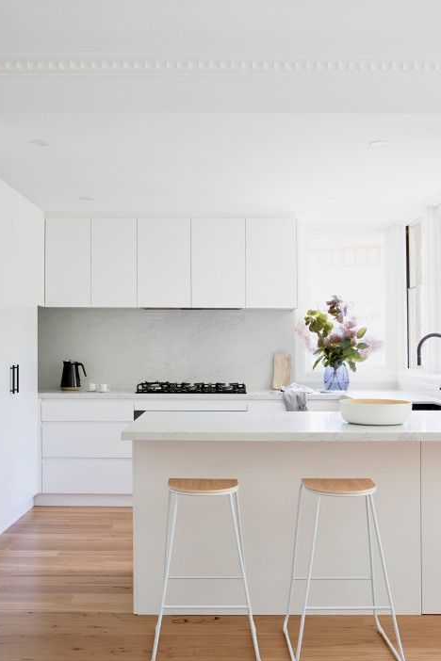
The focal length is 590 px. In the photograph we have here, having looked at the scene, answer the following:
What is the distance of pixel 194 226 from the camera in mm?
5076

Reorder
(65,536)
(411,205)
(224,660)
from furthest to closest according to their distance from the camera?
(411,205)
(65,536)
(224,660)

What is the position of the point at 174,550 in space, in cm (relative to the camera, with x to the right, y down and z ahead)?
(-22, 106, 282)

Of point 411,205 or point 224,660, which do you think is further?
point 411,205

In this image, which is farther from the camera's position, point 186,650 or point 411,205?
point 411,205

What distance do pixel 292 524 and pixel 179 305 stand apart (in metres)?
2.64

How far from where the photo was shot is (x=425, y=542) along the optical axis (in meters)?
2.78

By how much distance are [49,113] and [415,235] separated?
3.52m

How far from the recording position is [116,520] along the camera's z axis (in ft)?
14.4

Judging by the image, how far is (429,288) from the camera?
4.62 m

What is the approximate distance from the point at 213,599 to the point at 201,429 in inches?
34.2

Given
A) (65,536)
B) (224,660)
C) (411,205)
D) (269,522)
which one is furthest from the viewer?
(411,205)

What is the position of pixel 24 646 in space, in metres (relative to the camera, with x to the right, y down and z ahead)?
(-0.84, 1.35, 2.50)

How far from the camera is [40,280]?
493 cm

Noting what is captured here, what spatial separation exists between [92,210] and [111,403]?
1.66m

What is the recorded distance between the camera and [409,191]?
14.5 feet

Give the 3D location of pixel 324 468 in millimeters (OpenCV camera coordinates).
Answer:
(503, 667, 2820)

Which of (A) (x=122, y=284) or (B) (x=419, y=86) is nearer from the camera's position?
(B) (x=419, y=86)

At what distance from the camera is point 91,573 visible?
3.33m

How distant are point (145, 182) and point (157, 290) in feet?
3.68

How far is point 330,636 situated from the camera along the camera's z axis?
2.60 meters

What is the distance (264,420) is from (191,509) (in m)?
0.56

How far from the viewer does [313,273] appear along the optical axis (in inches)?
222
